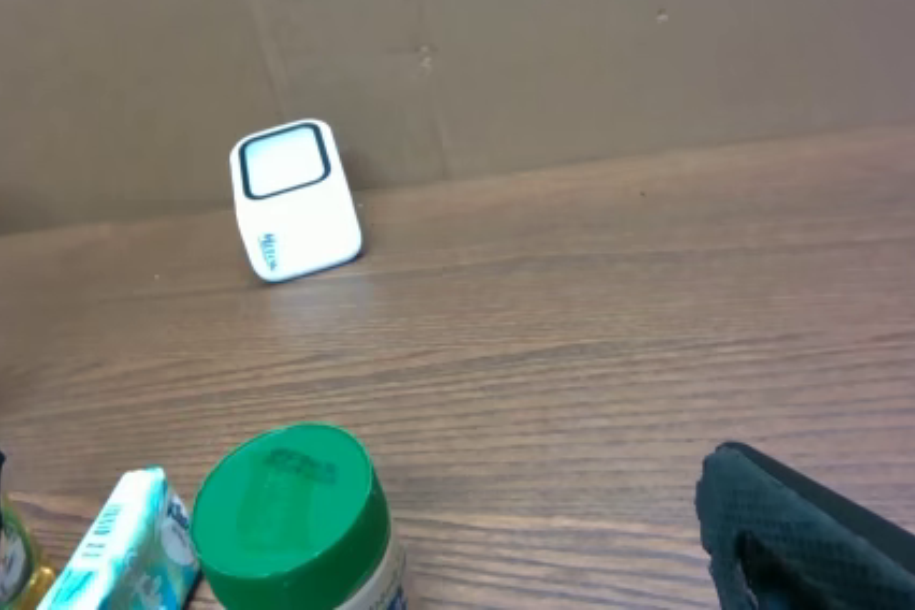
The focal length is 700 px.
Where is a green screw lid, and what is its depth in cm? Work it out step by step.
Location: (291, 512)
Opposite edges: (201, 557), (380, 490)
Apparent size = sqrt((380 - 201)^2 + (557 - 490)^2) = 191 px
Actual size ≈ 6.1 cm
Depth = focal length * actual size / apparent size = 700 * 6.1 / 191 = 22.4 cm
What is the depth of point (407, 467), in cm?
34.6
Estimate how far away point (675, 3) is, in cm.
53.4
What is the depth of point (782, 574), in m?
0.078
